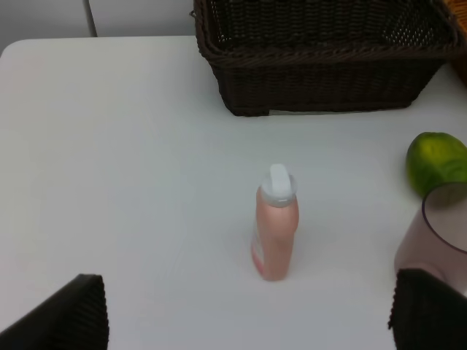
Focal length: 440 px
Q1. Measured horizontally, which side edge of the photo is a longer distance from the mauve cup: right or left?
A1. Left

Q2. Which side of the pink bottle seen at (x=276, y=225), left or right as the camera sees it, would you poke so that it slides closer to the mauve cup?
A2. Left

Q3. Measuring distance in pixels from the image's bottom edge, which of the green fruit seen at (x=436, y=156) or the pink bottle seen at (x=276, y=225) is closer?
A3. The pink bottle

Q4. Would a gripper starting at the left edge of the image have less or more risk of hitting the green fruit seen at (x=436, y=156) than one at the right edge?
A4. Less

